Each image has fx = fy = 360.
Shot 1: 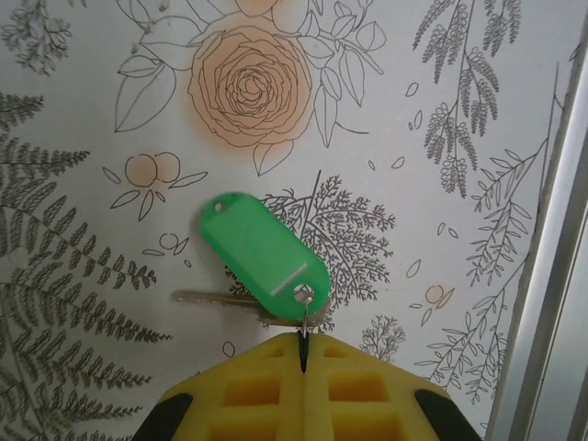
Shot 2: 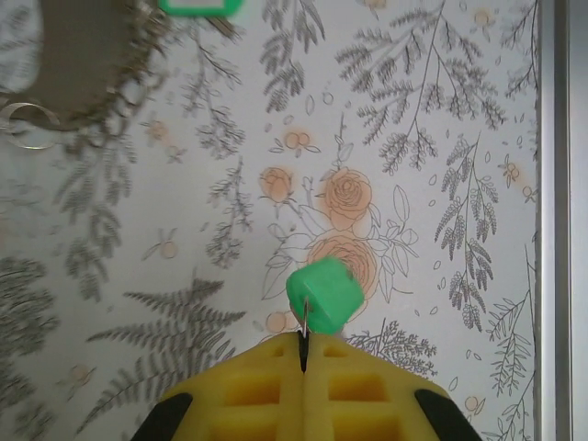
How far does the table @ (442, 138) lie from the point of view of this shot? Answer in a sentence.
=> That's 8 in.
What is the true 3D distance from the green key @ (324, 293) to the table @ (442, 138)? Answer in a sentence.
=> It comes to 6 in.
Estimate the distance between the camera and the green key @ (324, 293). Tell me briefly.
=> 4 in from the camera.
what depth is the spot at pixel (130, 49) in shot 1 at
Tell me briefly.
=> 4 in from the camera.
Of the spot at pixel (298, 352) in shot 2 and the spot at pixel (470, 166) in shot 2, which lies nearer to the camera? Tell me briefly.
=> Going with the spot at pixel (298, 352) in shot 2.
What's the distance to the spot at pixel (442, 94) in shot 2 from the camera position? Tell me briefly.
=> Estimated at 8 in.
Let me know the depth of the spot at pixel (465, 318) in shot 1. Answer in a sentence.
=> The depth is 6 in.
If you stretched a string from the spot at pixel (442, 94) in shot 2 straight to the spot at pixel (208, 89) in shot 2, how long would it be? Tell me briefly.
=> 5 in
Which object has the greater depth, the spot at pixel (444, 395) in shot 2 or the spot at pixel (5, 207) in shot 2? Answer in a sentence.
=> It's the spot at pixel (5, 207) in shot 2.
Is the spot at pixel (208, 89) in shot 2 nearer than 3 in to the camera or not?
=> no
